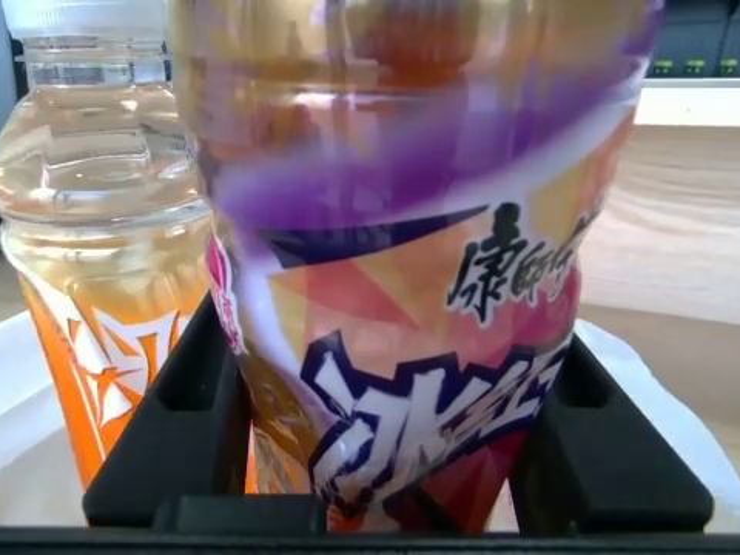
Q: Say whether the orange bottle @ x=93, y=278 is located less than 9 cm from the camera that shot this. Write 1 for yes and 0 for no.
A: 0
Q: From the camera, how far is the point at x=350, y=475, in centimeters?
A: 8 cm
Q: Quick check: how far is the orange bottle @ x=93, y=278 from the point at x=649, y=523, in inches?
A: 5 in
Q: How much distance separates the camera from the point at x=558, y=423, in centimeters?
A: 8 cm
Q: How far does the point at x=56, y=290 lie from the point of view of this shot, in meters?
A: 0.13 m
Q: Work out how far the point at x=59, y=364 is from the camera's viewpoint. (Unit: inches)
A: 6 in
